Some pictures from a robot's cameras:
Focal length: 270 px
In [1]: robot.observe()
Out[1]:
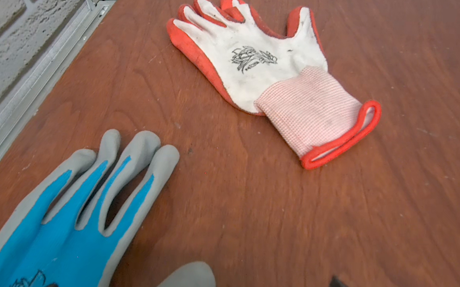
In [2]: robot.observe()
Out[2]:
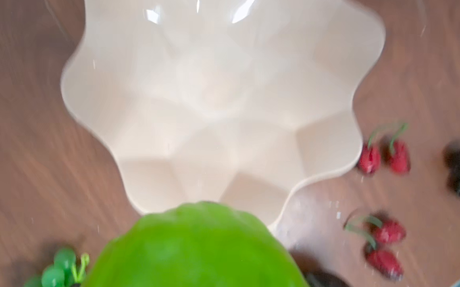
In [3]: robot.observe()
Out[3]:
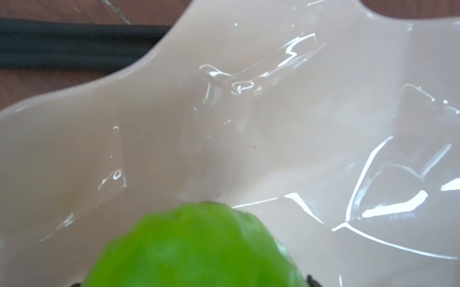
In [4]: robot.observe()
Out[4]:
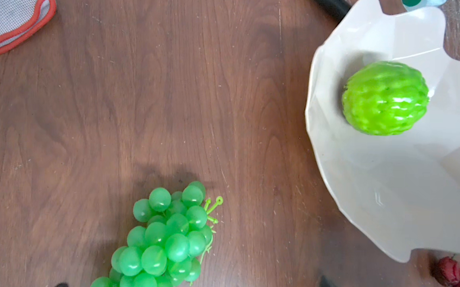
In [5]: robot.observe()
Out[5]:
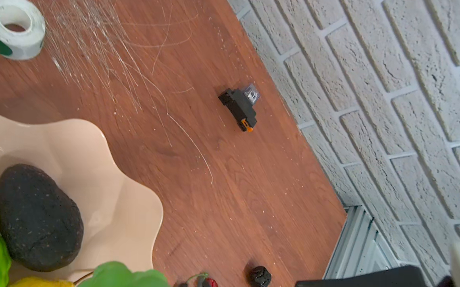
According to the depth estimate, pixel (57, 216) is 20.9 cm from the camera.
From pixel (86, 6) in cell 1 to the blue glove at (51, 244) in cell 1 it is 35.5 cm.
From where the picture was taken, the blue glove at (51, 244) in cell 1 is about 13.6 cm away.
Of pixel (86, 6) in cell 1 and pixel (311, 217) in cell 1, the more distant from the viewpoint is pixel (86, 6) in cell 1.
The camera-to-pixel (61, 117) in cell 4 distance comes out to 22.3 cm.
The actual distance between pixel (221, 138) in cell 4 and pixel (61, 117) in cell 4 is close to 15.4 cm.
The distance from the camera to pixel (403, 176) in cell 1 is 19.2 cm.
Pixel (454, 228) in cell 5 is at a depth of 59.5 cm.
